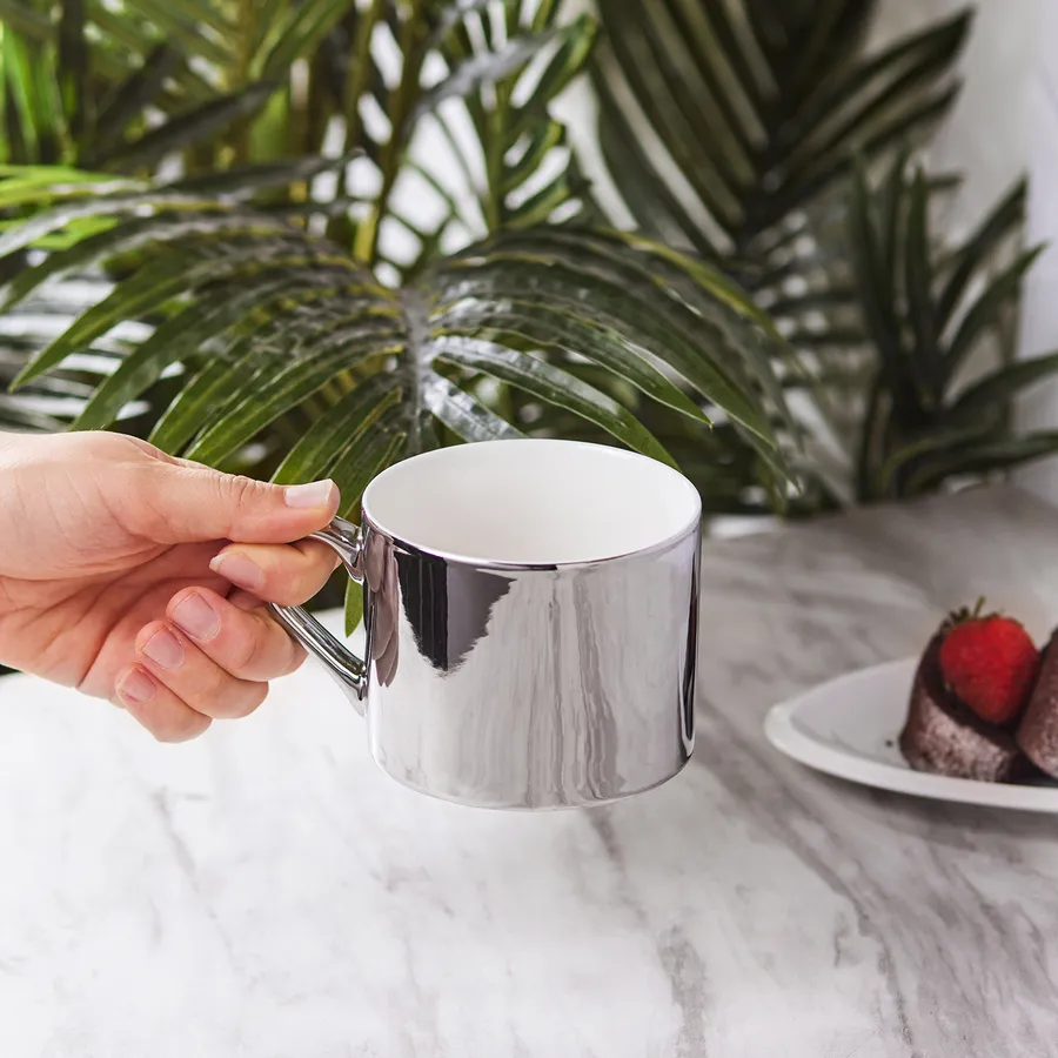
Give me the depth of the silver mug.
A. 33.7cm
B. 50.2cm

B. 50.2cm

How far is the silver mug at <523, 623> from pixel <65, 783>?
A. 32.4cm
B. 20.3cm

B. 20.3cm

Between the mug rim at <537, 567> and the green palm frond at <938, 341>, which is nearer the lens?
A. the green palm frond
B. the mug rim

B. the mug rim

Estimate how far from the lens pixel <865, 245> is.
A. 165.1cm
B. 84.9cm

B. 84.9cm

Give me the depth of the palm tree leaf at <178, 282>.
A. 127.9cm
B. 67.3cm

B. 67.3cm

What's the distance to pixel <1037, 850> from the camera position?
A. 13.7cm
B. 60.6cm
C. 28.8cm

B. 60.6cm

Can you tell how far pixel <282, 875> is from the camera?
A. 23.2cm
B. 59.1cm
C. 37.0cm

B. 59.1cm

